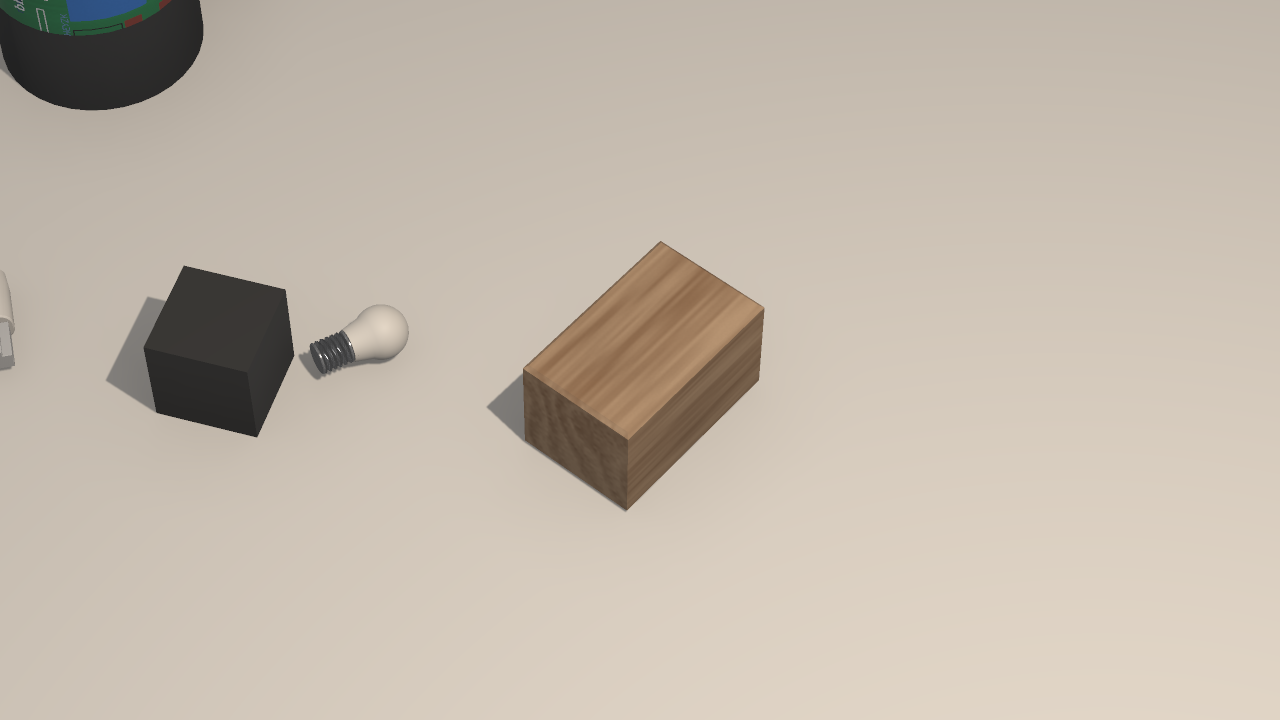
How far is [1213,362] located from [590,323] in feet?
0.729

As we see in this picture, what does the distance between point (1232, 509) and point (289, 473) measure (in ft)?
1.042

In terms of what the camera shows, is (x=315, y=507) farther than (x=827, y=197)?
No

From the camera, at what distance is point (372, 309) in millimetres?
998

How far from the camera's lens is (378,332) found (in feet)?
3.259

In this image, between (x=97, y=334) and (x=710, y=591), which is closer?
(x=710, y=591)

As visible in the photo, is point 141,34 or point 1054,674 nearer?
point 1054,674

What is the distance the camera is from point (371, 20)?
1107mm

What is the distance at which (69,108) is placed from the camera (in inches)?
42.41

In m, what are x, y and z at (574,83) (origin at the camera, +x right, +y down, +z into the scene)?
(-0.025, -0.104, 1.088)

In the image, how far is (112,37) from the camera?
104.9cm

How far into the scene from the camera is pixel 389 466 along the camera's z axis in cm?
98.0

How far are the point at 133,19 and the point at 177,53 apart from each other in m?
0.034

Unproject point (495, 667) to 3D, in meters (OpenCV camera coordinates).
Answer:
(-0.046, 0.099, 0.933)

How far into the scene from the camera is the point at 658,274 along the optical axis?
3.205 feet

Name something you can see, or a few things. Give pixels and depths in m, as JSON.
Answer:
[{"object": "block", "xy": [642, 374], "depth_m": 0.951}]

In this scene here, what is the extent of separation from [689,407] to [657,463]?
0.072ft

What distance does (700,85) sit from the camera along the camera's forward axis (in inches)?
42.86
